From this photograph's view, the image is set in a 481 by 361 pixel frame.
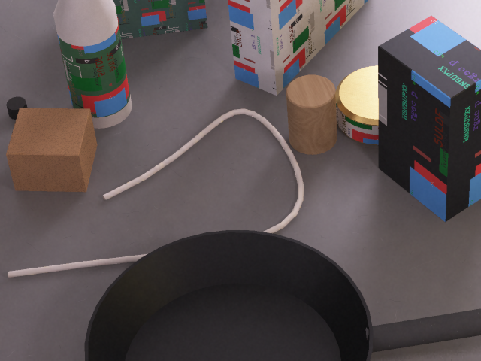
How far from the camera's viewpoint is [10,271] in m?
1.34

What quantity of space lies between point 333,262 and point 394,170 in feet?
0.51

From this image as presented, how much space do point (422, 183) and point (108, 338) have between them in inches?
12.77

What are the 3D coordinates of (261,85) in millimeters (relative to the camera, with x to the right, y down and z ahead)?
(21, -96, 1489)

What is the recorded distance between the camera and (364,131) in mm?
1411

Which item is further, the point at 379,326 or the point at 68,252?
the point at 68,252

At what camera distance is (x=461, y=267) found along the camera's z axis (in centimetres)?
131.0

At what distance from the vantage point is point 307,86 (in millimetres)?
1397

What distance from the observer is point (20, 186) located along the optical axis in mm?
1412

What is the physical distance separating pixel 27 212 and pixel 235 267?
0.730ft

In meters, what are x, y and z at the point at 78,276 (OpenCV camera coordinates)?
(-0.147, 0.087, 1.335)

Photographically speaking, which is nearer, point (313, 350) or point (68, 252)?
point (313, 350)

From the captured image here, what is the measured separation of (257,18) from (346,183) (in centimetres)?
18.4

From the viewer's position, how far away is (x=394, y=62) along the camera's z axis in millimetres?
1283

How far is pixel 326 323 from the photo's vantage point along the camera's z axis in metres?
1.27

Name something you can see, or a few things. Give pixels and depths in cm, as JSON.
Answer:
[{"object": "cylinder", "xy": [312, 114], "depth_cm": 138.4}]

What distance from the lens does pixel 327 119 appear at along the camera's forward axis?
1.40m
